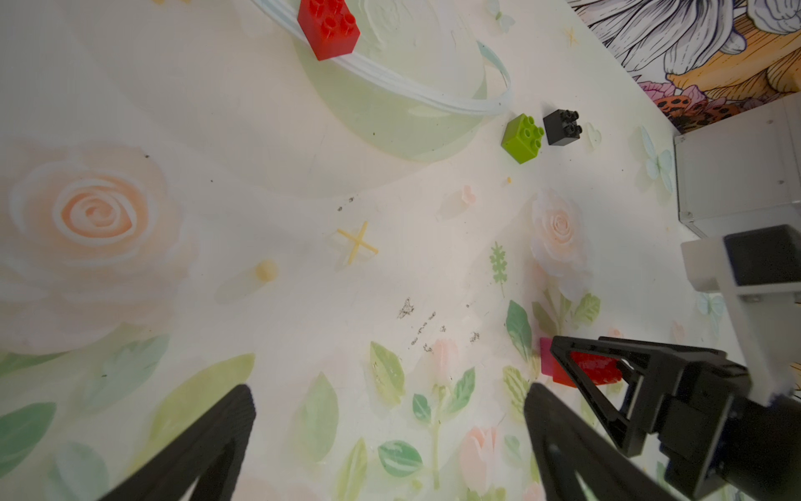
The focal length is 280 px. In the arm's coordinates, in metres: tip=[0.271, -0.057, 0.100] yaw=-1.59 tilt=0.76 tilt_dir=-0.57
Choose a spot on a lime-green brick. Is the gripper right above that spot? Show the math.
Lime-green brick: at (521, 141)
Spot straight below the gripper: (326, 349)
Gap right in the picture ≈ 0.187 m
Gap up in the picture ≈ 0.171 m
Picture right, in the arm's axes = (cos(yaw), sin(yaw)) = (cos(-1.59), sin(-1.59)) = (-0.019, -1.000)
Picture up, in the arm's axes = (-sin(yaw), cos(yaw)) = (1.000, -0.019)
Move = gap right · picture right + gap up · picture up = 0.187 · (-0.019, -1.000) + 0.171 · (1.000, -0.019) = (0.167, -0.190) m
Target = tip + move = (0.271, -0.057) + (0.167, -0.190) = (0.438, -0.247) m
Length of the move = √(0.167² + (-0.190)²) = 0.253 m
Lined up (within 0.02 m)? 0.253 ≥ 0.02, so no
